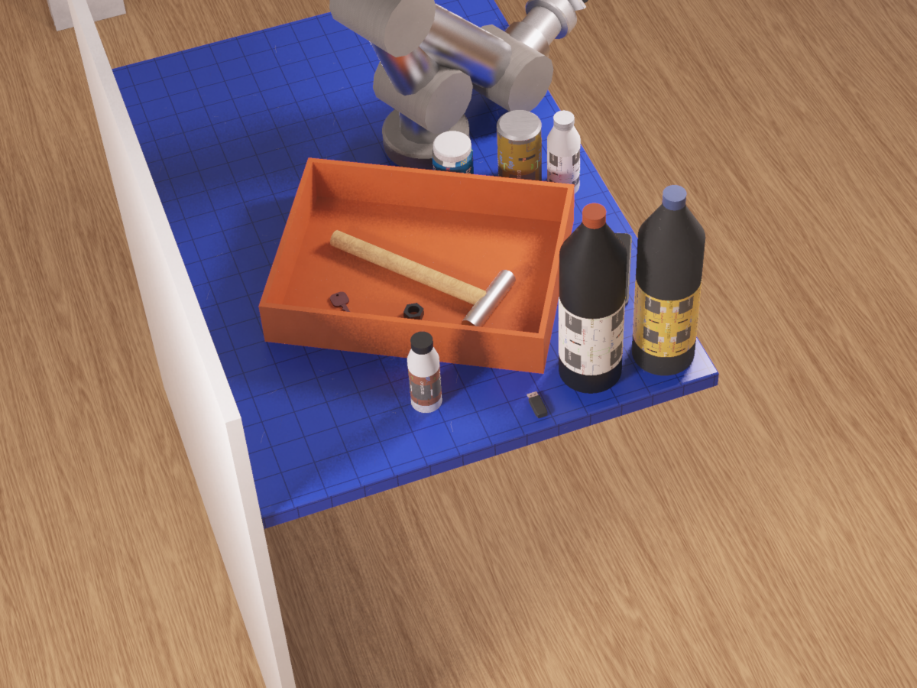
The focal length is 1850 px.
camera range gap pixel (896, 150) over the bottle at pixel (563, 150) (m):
1.27
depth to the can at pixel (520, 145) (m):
2.71
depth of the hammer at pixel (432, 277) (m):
2.66
